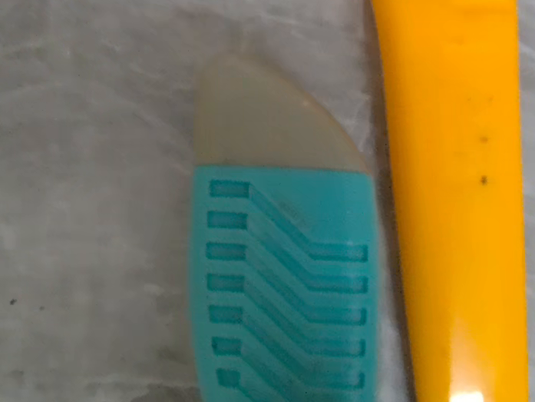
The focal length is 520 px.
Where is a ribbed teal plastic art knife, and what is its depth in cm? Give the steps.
Pixel: (284, 227)
Opposite edges: (198, 369), (375, 369)
Apparent size = 375 - 198 = 177 px
True size: about 3.0 cm
Depth = focal length * true size / apparent size = 520 * 3.0 / 177 = 8.8 cm
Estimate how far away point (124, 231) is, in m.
0.11
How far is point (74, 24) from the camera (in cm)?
10.7
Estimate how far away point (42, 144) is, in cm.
10.6
